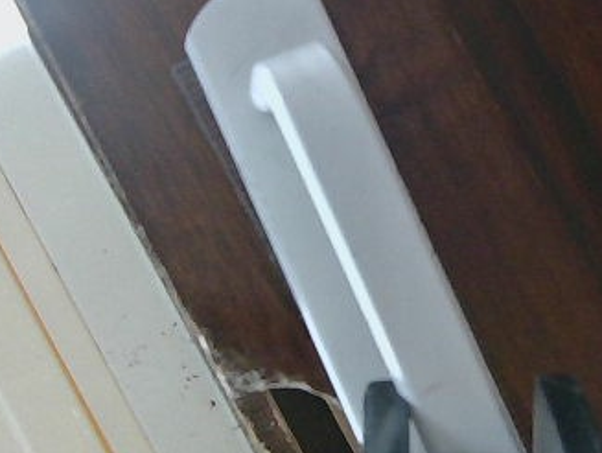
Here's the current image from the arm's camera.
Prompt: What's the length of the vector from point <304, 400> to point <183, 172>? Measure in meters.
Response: 0.105 m

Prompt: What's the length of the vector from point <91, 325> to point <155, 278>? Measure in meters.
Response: 0.025 m

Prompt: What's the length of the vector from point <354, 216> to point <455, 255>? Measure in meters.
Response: 0.085 m

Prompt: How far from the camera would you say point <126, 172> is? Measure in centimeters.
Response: 22.0 cm

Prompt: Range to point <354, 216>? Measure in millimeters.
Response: 151 mm

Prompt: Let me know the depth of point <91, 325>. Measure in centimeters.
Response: 29.5 cm

